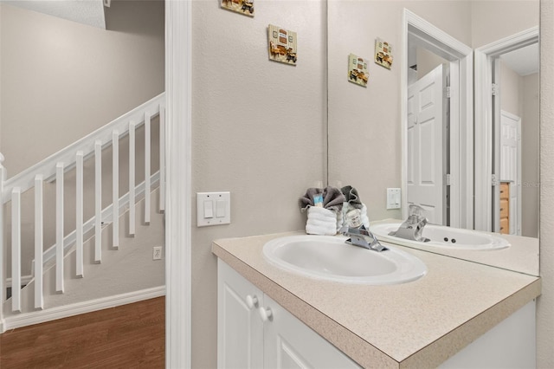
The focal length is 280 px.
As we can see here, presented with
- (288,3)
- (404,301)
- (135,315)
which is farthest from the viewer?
(135,315)

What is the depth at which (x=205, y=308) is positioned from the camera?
3.25ft

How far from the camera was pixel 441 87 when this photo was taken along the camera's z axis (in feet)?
2.80

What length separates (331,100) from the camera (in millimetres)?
1236

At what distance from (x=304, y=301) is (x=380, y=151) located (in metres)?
0.76

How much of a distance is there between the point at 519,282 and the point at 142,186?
2523mm

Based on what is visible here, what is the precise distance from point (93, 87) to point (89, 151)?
1.05 metres

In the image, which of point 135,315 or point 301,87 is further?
point 135,315

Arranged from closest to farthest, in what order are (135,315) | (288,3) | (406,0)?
(406,0) < (288,3) < (135,315)

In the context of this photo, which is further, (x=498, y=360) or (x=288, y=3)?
(x=288, y=3)

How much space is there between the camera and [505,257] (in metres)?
0.69

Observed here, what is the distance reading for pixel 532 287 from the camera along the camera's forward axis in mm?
593

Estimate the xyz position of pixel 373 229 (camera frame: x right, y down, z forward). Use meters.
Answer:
(0.37, 0.17, 1.07)

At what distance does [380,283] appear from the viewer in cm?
57

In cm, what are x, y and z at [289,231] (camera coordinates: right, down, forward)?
(5, 19, 115)

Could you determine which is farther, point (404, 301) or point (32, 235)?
point (32, 235)

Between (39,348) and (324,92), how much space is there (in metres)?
2.19

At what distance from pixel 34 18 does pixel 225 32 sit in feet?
9.13

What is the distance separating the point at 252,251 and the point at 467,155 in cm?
68

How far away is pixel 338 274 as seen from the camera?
0.95m

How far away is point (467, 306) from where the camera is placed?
481 millimetres

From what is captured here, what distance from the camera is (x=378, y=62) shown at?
1100 millimetres

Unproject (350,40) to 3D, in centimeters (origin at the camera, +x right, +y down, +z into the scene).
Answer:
(31, -61, 118)
